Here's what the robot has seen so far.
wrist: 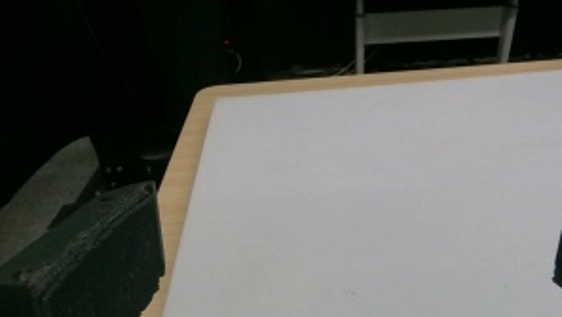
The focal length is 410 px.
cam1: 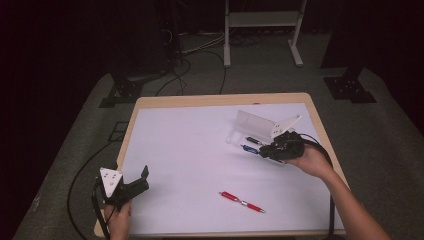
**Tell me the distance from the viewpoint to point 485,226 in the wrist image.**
I'd say 24.2 cm.

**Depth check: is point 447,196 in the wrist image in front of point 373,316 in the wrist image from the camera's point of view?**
Nope

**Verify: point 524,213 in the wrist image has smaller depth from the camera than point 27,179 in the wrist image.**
Yep

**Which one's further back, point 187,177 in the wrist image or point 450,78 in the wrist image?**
That's point 450,78 in the wrist image.

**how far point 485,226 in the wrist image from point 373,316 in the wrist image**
9.8 cm

